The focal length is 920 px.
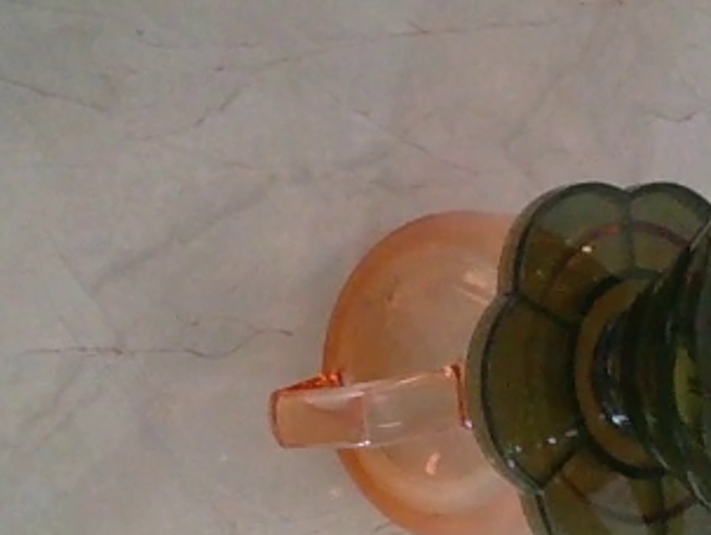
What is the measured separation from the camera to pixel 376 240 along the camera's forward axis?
0.970 feet

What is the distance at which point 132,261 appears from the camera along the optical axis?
25.7cm

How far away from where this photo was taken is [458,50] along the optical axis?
1.049 feet

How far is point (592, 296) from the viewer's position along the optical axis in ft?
0.70

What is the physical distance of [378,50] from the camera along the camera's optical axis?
304 millimetres

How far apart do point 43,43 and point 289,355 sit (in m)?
0.11

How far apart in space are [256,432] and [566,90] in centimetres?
17.3

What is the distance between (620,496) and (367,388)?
6.4cm

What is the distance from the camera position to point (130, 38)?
265 millimetres

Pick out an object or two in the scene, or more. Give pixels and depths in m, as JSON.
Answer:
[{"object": "dripper", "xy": [688, 393], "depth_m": 0.160}]

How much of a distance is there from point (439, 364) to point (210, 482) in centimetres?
8.1

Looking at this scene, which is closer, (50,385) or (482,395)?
(482,395)

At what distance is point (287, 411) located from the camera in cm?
21.9

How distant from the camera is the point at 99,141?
257 mm

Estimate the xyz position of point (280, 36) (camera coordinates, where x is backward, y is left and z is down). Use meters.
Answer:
(-0.288, 0.023, -0.072)

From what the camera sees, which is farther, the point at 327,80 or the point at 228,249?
the point at 327,80

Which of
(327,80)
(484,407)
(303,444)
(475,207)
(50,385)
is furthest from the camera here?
(475,207)

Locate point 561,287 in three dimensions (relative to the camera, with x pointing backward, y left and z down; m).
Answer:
(-0.209, -0.047, 0.005)
